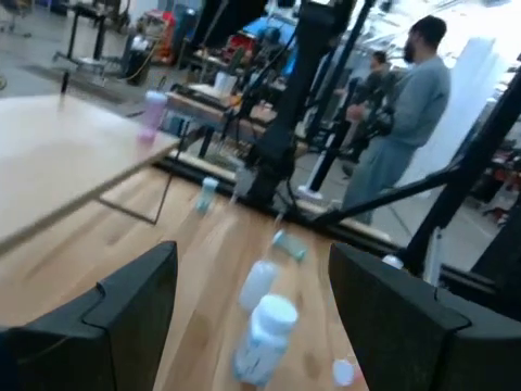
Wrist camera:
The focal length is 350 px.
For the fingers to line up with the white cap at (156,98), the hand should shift 10.1 centimetres to the left.
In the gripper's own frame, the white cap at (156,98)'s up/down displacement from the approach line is 2.3 centimetres up.
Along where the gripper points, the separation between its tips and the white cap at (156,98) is 36.1 centimetres.
